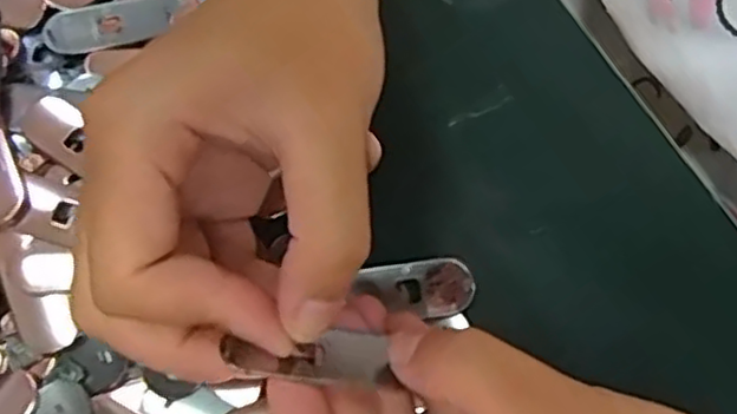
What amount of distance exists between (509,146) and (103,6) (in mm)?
159

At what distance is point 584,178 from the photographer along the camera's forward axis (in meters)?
0.275

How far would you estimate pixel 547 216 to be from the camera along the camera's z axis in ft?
0.895

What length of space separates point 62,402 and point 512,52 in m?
0.189

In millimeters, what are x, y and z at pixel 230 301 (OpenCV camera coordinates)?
(-32, 22, 192)

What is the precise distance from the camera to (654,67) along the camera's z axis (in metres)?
0.284

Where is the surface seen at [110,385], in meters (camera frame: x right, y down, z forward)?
(-0.077, 0.053, 0.253)

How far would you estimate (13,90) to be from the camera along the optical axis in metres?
0.282

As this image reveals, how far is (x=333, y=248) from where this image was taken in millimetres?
191

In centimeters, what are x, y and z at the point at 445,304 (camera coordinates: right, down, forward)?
(2.6, 3.2, 25.9)

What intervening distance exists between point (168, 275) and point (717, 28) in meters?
0.194

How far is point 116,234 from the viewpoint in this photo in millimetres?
182

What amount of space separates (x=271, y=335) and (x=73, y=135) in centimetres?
11.9

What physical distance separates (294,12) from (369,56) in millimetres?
22

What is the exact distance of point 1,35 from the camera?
293 millimetres

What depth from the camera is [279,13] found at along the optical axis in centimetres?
19.7

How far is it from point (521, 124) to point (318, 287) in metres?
0.124

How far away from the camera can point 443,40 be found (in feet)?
0.965
